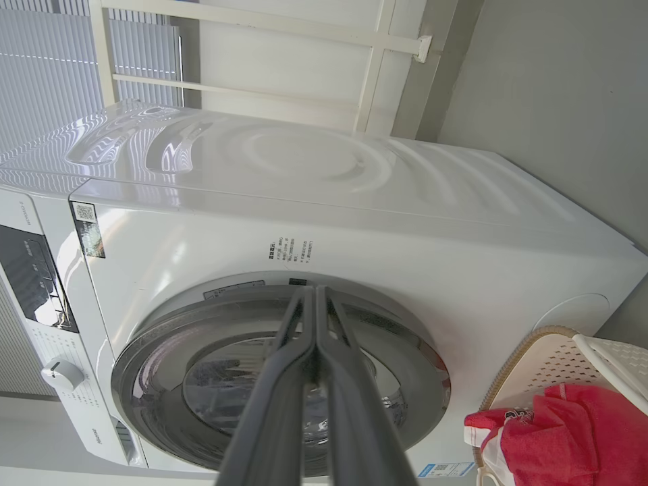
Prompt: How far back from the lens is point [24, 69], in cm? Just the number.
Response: 98.5

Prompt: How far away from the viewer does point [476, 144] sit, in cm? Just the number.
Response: 86.9

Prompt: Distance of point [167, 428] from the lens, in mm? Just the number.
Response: 498

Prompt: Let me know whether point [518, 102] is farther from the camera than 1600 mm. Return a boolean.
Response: false

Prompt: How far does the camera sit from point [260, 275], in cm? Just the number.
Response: 38.1

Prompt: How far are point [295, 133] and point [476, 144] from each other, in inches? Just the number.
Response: 20.2

